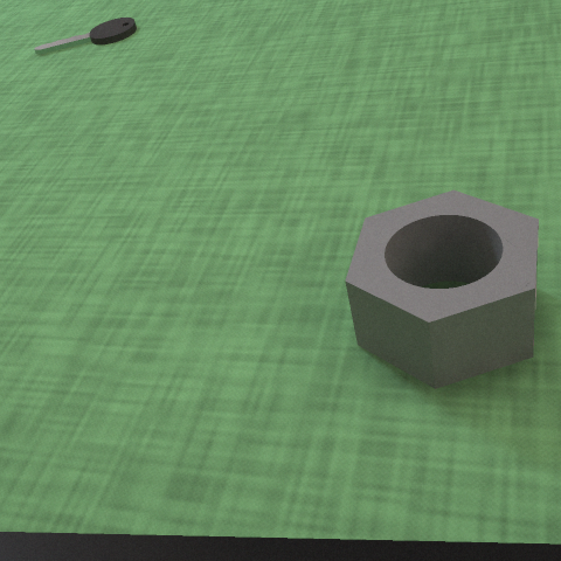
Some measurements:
left or right of the gripper, the key at [96, 35]? Pretty sure it's left.
left or right of the gripper, the nut at [452, 318]? Pretty sure it's right.
left or right of the gripper, point [423, 512]? Pretty sure it's right.
left or right of the gripper, point [319, 136]? Pretty sure it's right.
left or right of the gripper, point [167, 33]? Pretty sure it's left.
How far ahead of the fingertips, along the approach axis, is the key at [96, 35] in cm? It's 27.8 cm.
